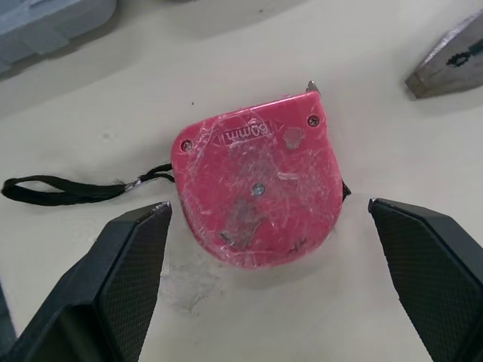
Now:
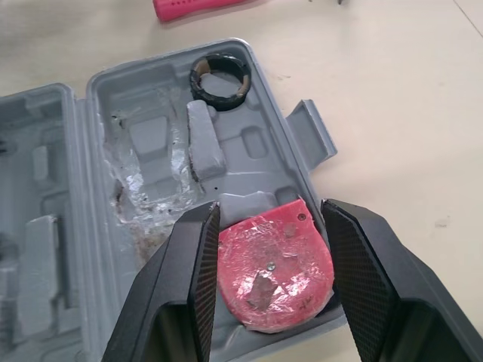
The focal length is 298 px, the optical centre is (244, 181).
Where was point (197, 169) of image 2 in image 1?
out of view
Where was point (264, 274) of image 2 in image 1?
moved
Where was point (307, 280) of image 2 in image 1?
moved
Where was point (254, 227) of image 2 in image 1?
moved
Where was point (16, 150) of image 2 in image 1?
out of view
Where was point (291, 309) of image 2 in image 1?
moved
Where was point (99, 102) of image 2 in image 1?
out of view
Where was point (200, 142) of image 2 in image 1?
out of view
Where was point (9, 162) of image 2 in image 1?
out of view
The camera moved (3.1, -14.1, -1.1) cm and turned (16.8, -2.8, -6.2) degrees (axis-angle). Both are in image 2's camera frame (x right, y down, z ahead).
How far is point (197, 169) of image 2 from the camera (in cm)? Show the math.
Same point in image 1: out of view, so can't triangulate
Estimated depth ≈ 18.6 cm
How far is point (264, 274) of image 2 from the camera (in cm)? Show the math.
Same point in image 1: it moved, so can't triangulate
Estimated depth ≈ 15.7 cm
